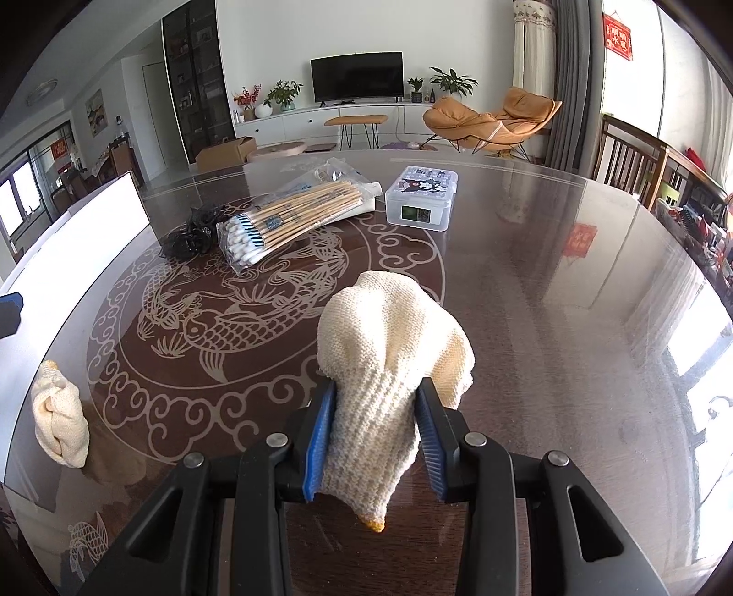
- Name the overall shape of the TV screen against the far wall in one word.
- Rectangular
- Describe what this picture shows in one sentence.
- A black gripper with blue inner pads holds a cream knit item over a glossy dark brown table in a living room, with a bag of wooden sticks and a clear plastic box further back on the table.
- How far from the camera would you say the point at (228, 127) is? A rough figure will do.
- ~8 ft
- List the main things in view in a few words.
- Cream knit items, bagged sticks, clear plastic box, table, TV, plants, tan chair
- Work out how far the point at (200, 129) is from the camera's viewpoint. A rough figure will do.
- ~8 ft
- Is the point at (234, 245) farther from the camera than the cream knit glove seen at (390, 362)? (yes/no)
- Yes
